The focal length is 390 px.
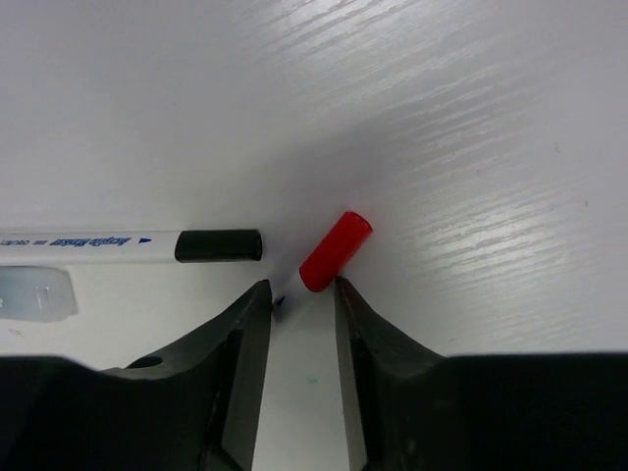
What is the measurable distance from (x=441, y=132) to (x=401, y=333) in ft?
0.236

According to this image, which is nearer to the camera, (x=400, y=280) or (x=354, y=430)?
(x=354, y=430)

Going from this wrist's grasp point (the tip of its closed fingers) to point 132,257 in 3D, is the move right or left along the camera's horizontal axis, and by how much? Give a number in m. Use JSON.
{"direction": "left", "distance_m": 0.068}

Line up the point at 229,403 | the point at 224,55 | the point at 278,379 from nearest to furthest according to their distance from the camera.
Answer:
1. the point at 229,403
2. the point at 224,55
3. the point at 278,379

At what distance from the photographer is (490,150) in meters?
0.130

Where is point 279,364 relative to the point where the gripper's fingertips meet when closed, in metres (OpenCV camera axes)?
(-0.011, 0.037, 0.022)

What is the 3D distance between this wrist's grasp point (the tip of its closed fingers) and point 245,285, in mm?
25

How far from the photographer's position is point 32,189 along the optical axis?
0.154 metres

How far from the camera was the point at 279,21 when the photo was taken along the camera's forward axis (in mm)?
123

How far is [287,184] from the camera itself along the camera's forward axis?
142mm

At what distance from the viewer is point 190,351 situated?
8.2cm

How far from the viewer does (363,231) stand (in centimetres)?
14.0

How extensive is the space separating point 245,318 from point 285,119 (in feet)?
0.230

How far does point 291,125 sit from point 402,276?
7.0cm

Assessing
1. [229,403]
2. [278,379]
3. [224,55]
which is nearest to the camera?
[229,403]

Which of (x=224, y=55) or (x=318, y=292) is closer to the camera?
(x=224, y=55)

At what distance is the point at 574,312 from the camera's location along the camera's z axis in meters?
0.148

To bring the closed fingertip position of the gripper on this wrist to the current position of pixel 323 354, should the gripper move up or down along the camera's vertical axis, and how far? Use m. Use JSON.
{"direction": "down", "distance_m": 0.031}

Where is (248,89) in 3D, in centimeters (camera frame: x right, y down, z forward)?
(-2.3, -5.1, 13.2)

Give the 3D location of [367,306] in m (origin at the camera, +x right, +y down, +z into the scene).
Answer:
(0.015, 0.020, 0.114)

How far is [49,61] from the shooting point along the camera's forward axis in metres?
0.135

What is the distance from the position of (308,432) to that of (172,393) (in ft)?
0.502

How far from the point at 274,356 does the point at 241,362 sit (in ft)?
0.272

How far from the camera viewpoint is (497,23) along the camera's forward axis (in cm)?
11.7

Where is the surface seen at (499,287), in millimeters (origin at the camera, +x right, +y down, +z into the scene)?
(70, 19, 147)

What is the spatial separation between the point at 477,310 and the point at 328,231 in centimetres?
6.7

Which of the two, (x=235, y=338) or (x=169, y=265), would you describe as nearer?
(x=235, y=338)
